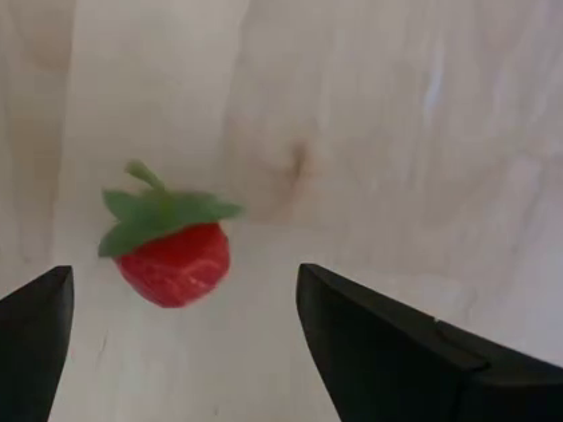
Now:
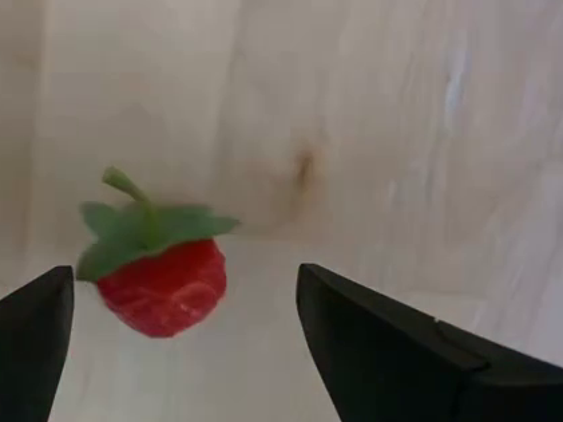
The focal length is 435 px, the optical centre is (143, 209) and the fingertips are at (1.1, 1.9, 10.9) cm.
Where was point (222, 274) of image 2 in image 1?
[226, 252]
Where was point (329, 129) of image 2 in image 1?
[322, 126]
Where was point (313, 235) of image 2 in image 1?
[307, 222]
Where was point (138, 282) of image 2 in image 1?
[153, 258]
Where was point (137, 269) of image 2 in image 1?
[152, 247]
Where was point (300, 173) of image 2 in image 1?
[295, 166]
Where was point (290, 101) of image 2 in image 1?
[288, 100]
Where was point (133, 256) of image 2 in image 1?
[148, 236]
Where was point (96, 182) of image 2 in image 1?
[119, 171]
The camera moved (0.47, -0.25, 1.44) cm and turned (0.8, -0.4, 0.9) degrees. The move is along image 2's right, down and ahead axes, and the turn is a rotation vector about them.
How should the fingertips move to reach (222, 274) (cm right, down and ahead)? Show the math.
In image 1: (226, 252)
Lens distortion: small
Without the rotation = (226, 252) rotated by (-0.8, 0.4, -0.9) degrees = (230, 257)
Parallax in y = 257 - 274 = -17 px
Pixels from centre = 257 - 209 = 48 px
Depth = (focal length * move down - pixels from centre * move ahead) / parallax = (435 * (-0.25) - 48 * 1.44) / (-17) = (-108.75 - 69.12) / (-17) = -177.87 / (-17) = 10.5 cm
Right of the camera = (x - centre x) * depth / focal length = (222 - 143) * 10.5 / 435 = 1.9 cm
Down from the camera = (y - centre y) * depth / focal length = (274 - 209) * 10.5 / 435 = 1.6 cm
Offset = (right, down, depth) - fingertips = (1.9, 1.6, 10.5) - (1.1, 1.9, 10.9) = (0.8, -0.3, -0.4) cm
Between the fingers? yes
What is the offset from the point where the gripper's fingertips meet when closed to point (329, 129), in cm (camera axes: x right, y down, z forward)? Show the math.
In image 1: (322, 126)
Lens distortion: small
Without the rotation = (322, 126) rotated by (-0.8, 0.4, -0.9) degrees = (324, 129)
Parallax in x = 324 - 329 = -5 px, too small to triangulate
Estimated depth: about 11.4 cm
Right of the camera = (x - centre x) * depth / focal length = (329 - 143) * 11.4 / 435 = 4.9 cm
Down from the camera = (y - centre y) * depth / focal length = (129 - 209) * 11.4 / 435 = -2.1 cm
Offset = (right, down, depth) - fingertips = (4.9, -2.1, 11.4) - (1.1, 1.9, 10.9) = (3.8, -4.0, 0.5) cm
Between the fingers? no
